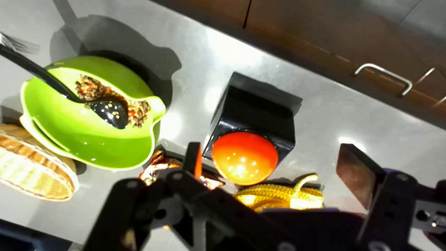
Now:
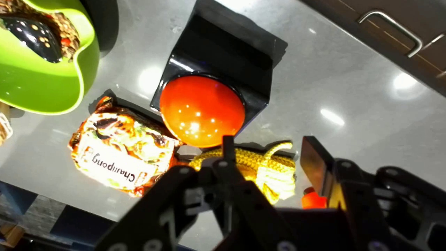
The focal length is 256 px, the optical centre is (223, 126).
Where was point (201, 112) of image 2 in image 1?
[244, 158]
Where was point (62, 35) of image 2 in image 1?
[129, 108]
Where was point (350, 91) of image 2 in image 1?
[358, 128]
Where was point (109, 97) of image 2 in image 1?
[161, 151]
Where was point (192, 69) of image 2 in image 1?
[235, 127]
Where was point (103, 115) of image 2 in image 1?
[157, 166]
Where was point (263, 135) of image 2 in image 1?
[291, 171]
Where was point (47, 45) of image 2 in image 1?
[117, 116]
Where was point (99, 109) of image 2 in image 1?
[154, 161]
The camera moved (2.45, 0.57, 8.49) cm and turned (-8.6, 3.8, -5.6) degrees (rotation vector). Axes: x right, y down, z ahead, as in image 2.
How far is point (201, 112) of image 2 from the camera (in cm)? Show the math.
In image 1: (244, 158)
Lens distortion: small
Corrected for the turn = (244, 158) rotated by (8.6, -3.8, 5.6) degrees = (226, 120)
Disparity in x = 226 - 201 = 25 px
Pixels from centre = 226 - 223 = 3 px
Depth = (focal length × move right - pixels from centre × move ahead) / disparity = (256 × 2.45 - 3 × 8.49) / 25 = (627.2 - 25.47) / 25 = 601.73 / 25 = 24.1 cm
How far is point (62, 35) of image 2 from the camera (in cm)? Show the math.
In image 1: (129, 108)
Lens distortion: small
Corrected for the turn = (129, 108) rotated by (8.6, -3.8, 5.6) degrees = (111, 57)
Disparity in x = 111 - 62 = 49 px
Pixels from centre = 111 - 223 = -112 px
Depth = (focal length × move right - pixels from centre × move ahead) / disparity = (256 × 2.45 - (-112) × 8.49) / 49 = (627.2 - (-950.88)) / 49 = 1578.08 / 49 = 32.2 cm
